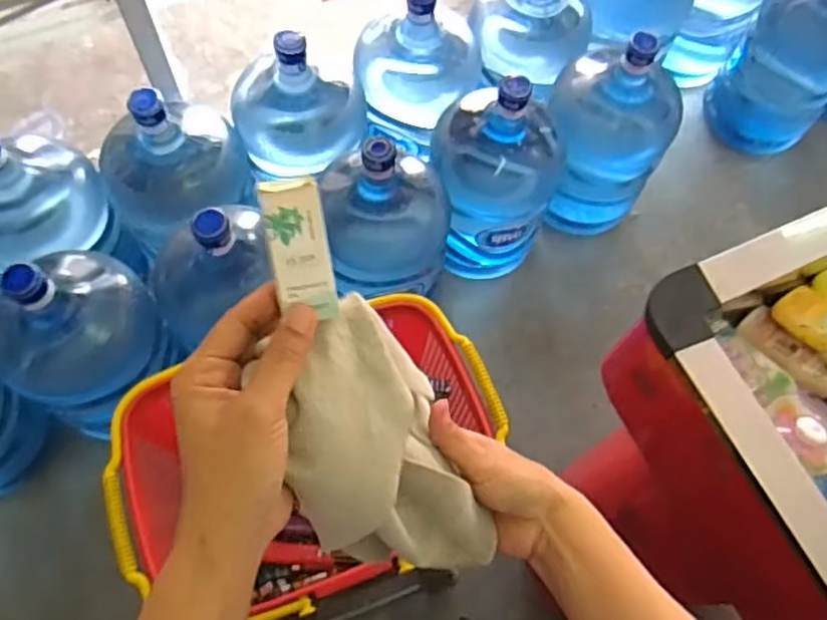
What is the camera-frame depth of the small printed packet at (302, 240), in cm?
34.4
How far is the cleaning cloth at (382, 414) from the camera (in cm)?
41.4
